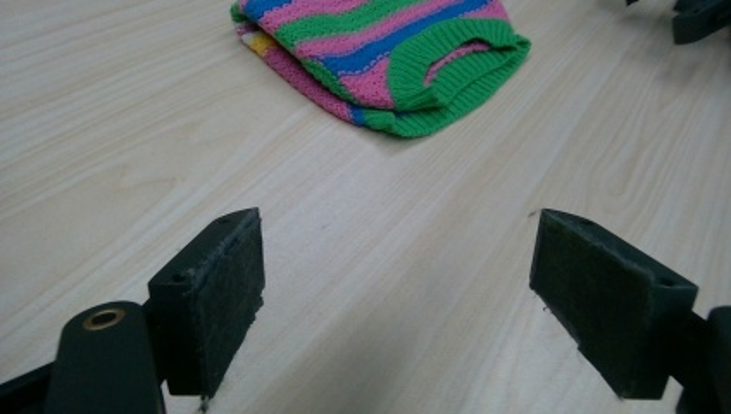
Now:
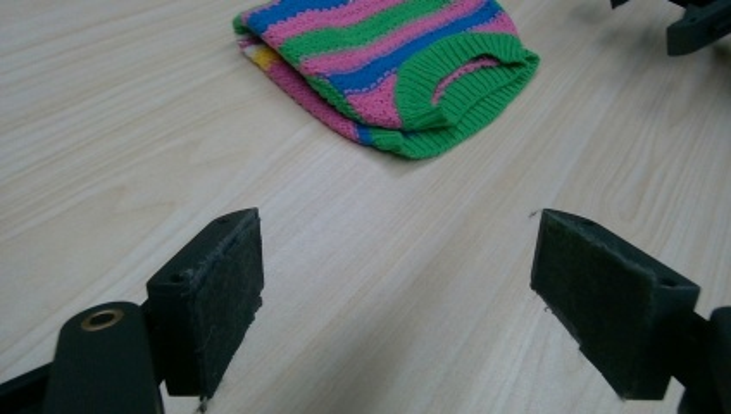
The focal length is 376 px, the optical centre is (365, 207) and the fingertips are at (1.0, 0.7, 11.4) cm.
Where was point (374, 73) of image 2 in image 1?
[367, 56]
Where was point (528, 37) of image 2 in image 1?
[520, 22]
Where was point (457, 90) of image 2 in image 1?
[449, 73]
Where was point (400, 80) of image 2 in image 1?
[393, 63]
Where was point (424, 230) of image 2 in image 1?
[416, 204]
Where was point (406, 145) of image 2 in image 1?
[398, 125]
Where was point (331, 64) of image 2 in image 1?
[325, 48]
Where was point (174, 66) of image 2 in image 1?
[175, 53]
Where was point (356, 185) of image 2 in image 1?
[349, 162]
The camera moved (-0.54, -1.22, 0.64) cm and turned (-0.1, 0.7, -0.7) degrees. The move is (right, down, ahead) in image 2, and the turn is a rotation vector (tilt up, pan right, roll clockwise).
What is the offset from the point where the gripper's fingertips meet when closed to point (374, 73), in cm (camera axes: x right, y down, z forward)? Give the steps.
In image 1: (367, 56)
Lens distortion: small
With the camera's turn undone = (367, 56) rotated by (0.1, -0.7, 0.7) degrees = (364, 55)
Disparity in y = 55 - 73 = -18 px
Pixels from centre = 55 - 207 = -152 px
Depth = (focal length * move down - pixels from centre * move ahead) / disparity = (376 * (-1.22) - (-152) * 0.64) / (-18) = (-458.72 - (-97.28)) / (-18) = -361.44 / (-18) = 20.1 cm
Right of the camera = (x - centre x) * depth / focal length = (374 - 365) * 20.1 / 376 = 0.5 cm
Down from the camera = (y - centre y) * depth / focal length = (73 - 207) * 20.1 / 376 = -7.2 cm
Offset = (right, down, depth) - fingertips = (0.5, -7.2, 20.1) - (1.0, 0.7, 11.4) = (-0.5, -7.9, 8.7) cm
If I closed now, would that point be between the fingertips? no
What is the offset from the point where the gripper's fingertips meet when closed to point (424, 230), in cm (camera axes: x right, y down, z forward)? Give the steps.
In image 1: (416, 204)
Lens distortion: small
With the camera's turn undone = (416, 204) rotated by (0.1, -0.7, 0.7) degrees = (411, 204)
Disparity in y = 204 - 230 = -26 px
Pixels from centre = 204 - 207 = -3 px
Depth = (focal length * move down - pixels from centre * move ahead) / disparity = (376 * (-1.22) - (-3) * 0.64) / (-26) = (-458.72 - (-1.92)) / (-26) = -456.8 / (-26) = 17.6 cm
Right of the camera = (x - centre x) * depth / focal length = (424 - 365) * 17.6 / 376 = 2.8 cm
Down from the camera = (y - centre y) * depth / focal length = (230 - 207) * 17.6 / 376 = 1.1 cm
Offset = (right, down, depth) - fingertips = (2.8, 1.1, 17.6) - (1.0, 0.7, 11.4) = (1.8, 0.4, 6.2) cm
If I closed now, would that point be between the fingertips? no
